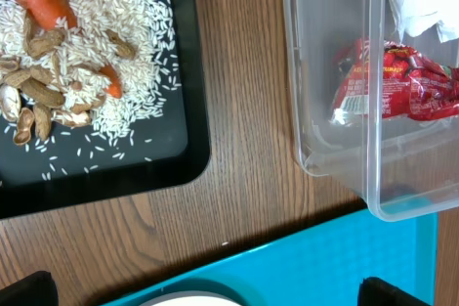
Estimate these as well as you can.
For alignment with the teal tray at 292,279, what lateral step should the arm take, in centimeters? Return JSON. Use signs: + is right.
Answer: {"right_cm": 9}
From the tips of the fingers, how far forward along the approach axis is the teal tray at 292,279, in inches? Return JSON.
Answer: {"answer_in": 8}
